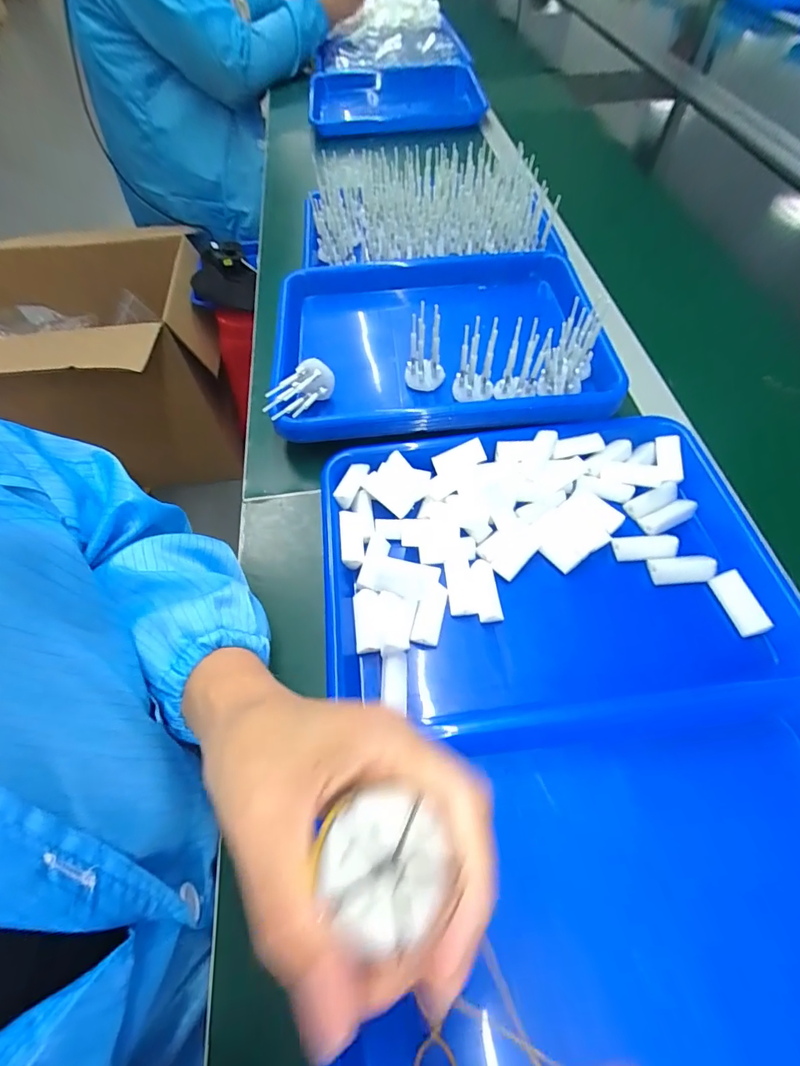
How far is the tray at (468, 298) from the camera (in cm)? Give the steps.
Opposite edges: (270, 380), (615, 350)
Real size ≈ 36.2 cm
Apparent size = √((615 - 270)² + (380 - 350)²) = 346 px
Focal length ≈ 450 px
Distance from the camera = focal length · real size / apparent size = 450 · 36.2 / 346 = 47.1 cm
